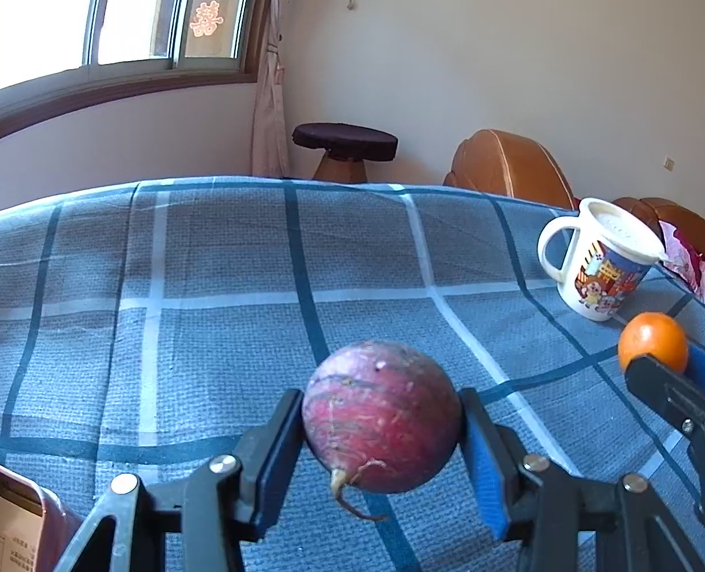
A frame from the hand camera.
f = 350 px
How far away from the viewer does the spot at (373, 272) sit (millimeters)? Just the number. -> 274
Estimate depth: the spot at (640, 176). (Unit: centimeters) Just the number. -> 183.9
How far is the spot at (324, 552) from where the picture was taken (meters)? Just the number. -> 0.113
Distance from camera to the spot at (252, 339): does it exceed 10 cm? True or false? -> true
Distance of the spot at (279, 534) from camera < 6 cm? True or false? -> false
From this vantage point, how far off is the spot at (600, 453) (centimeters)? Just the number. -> 16.0
